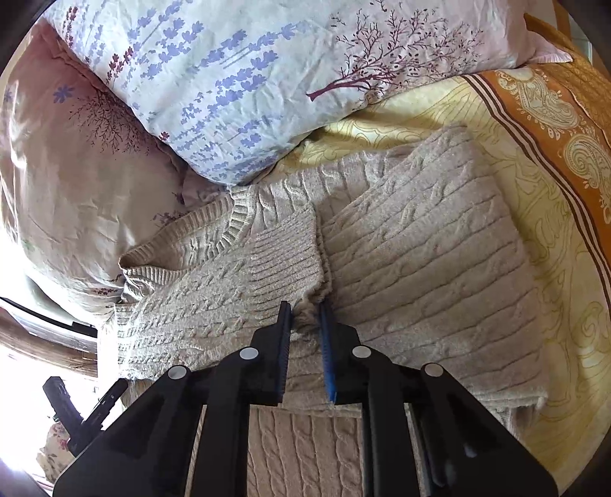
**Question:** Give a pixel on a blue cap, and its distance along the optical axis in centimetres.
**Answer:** This photo doesn't show any blue cap.

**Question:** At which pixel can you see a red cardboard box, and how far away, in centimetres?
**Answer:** No red cardboard box in view, so I can't say.

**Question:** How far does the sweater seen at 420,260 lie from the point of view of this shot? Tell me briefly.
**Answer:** Depth: 10.6 centimetres.

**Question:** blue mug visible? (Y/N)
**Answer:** N

